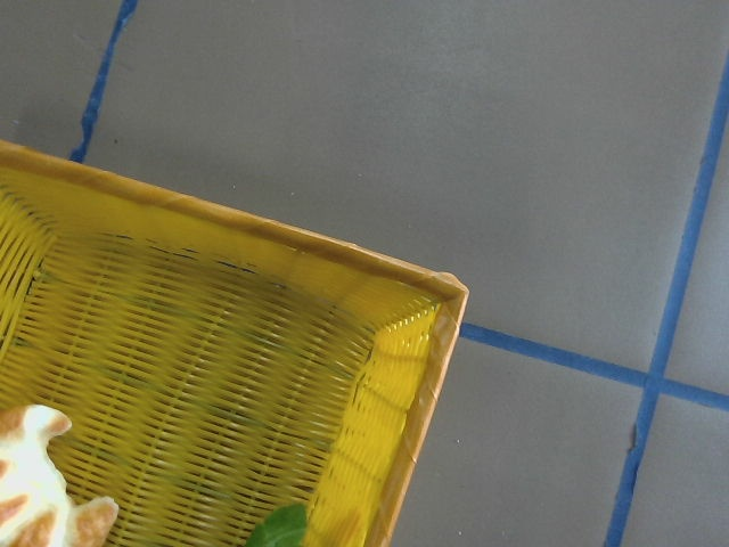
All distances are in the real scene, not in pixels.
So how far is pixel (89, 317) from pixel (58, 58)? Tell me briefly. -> Around 6.9 inches, point to point.
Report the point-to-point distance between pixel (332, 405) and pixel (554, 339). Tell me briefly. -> Around 5.9 inches, point to point.
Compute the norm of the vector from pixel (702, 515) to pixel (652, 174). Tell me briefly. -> About 8.9 inches.
